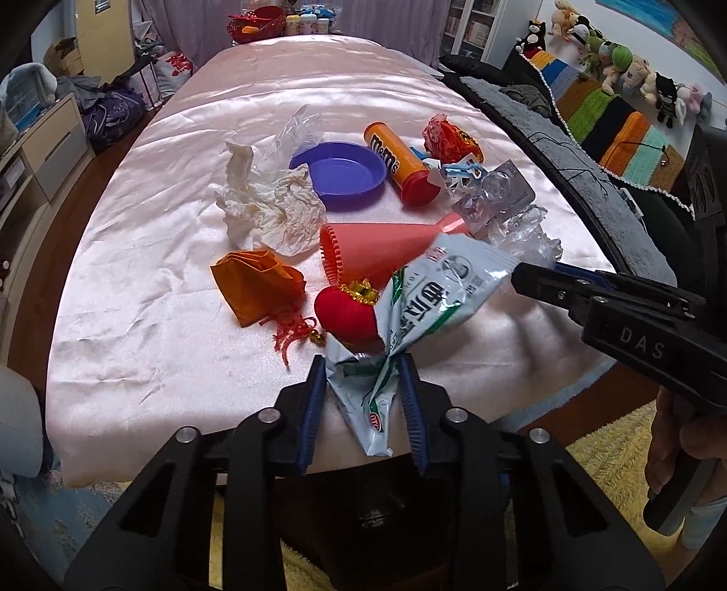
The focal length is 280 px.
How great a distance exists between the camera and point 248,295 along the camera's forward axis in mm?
135

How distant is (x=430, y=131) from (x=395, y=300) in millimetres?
197

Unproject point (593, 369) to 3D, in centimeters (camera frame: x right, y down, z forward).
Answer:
(18.4, 6.2, 16.3)

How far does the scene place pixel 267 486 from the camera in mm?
52

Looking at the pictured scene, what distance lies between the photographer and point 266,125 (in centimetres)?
26.1

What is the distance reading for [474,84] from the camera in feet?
3.609

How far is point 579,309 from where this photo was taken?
100mm

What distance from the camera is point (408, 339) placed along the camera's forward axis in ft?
0.367

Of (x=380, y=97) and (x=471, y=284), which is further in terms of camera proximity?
(x=380, y=97)

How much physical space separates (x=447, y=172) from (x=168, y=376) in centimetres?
21.9

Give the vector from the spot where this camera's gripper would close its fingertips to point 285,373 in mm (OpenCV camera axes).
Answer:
(-39, 6, 3)

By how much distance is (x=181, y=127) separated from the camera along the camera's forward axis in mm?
253

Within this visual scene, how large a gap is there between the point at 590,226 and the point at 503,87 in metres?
1.064

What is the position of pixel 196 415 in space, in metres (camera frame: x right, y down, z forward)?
(-0.085, 0.062, 0.113)

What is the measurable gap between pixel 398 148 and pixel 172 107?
396 millimetres

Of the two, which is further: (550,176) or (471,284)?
(550,176)

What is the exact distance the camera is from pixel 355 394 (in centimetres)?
12.3

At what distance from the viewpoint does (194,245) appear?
0.553 feet

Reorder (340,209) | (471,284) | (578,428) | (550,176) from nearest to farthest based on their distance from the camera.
(471,284) → (340,209) → (578,428) → (550,176)

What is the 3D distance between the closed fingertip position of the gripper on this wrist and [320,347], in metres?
0.027

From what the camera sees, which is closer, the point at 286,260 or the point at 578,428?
the point at 286,260

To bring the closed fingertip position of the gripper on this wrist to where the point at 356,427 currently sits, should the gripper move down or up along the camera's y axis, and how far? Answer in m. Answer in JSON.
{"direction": "down", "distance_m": 0.028}

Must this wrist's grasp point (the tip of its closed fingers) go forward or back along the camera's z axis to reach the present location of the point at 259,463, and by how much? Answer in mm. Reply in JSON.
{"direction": "back", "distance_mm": 74}

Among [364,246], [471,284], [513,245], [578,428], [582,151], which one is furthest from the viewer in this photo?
[582,151]

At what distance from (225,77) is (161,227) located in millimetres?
428

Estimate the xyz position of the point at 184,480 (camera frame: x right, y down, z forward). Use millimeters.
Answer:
(-44, 46, 46)

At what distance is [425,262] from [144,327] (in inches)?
6.61
